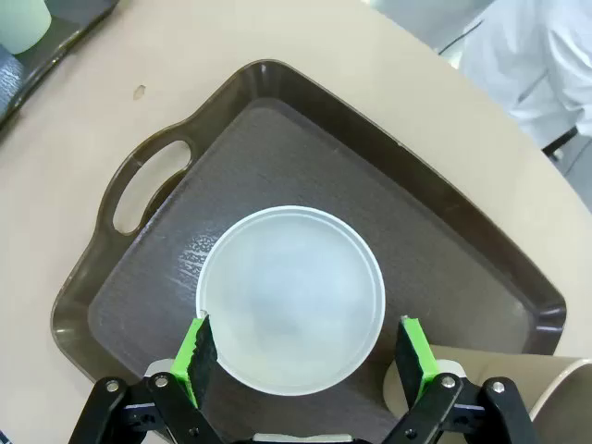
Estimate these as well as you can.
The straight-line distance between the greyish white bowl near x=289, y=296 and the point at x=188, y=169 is 12.8 centimeters.
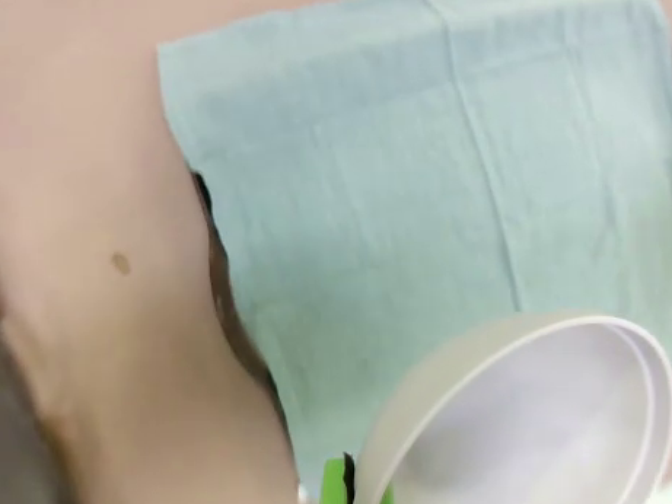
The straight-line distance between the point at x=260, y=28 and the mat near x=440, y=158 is 14.7 centimeters.
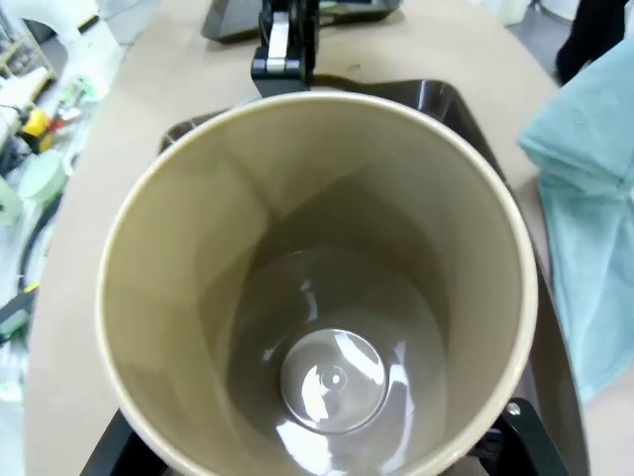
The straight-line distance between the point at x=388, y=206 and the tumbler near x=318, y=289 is 5.4 centimeters.
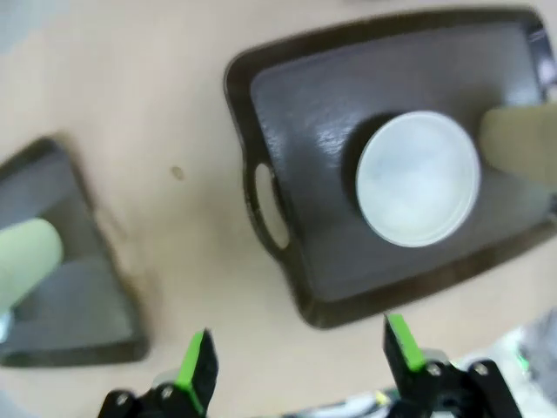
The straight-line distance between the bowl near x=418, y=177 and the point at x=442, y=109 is 8.5 centimeters.
